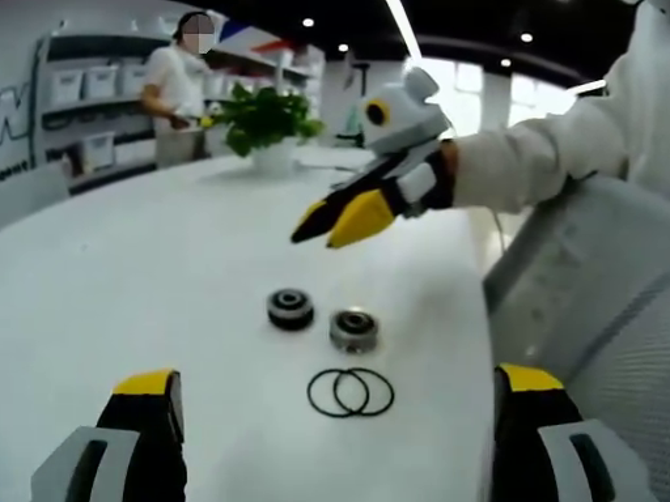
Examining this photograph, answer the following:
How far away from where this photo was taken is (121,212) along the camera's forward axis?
1.646ft

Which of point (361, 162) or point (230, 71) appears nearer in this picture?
point (361, 162)

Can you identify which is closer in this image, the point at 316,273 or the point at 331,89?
the point at 316,273

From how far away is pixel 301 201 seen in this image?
23.69 inches

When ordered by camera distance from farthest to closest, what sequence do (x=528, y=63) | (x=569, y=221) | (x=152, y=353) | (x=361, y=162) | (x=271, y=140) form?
(x=528, y=63), (x=361, y=162), (x=271, y=140), (x=569, y=221), (x=152, y=353)

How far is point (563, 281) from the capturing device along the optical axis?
227 millimetres

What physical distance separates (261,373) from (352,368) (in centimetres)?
7.0

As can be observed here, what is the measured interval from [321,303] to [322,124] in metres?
0.69

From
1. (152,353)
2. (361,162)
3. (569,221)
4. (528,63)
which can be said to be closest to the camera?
(152,353)

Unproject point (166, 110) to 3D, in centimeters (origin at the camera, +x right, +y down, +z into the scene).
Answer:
(-83.9, -69.6, 107.3)

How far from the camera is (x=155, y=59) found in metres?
0.98

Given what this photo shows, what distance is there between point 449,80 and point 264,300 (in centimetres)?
536.7

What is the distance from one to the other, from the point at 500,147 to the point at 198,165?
1190 mm

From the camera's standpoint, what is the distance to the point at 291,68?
3.20m

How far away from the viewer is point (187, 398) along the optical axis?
15.9 centimetres

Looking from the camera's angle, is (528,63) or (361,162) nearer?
(361,162)

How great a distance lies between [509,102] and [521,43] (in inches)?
49.71

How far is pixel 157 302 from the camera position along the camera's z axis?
250 mm

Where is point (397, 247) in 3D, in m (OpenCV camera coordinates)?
(0.094, -0.005, 0.412)

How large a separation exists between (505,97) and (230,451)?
5.59 m

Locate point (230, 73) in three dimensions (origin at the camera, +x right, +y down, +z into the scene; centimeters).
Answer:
(-126.9, -215.3, 272.1)

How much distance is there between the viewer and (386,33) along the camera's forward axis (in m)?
3.64

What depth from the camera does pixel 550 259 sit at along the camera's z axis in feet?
0.82
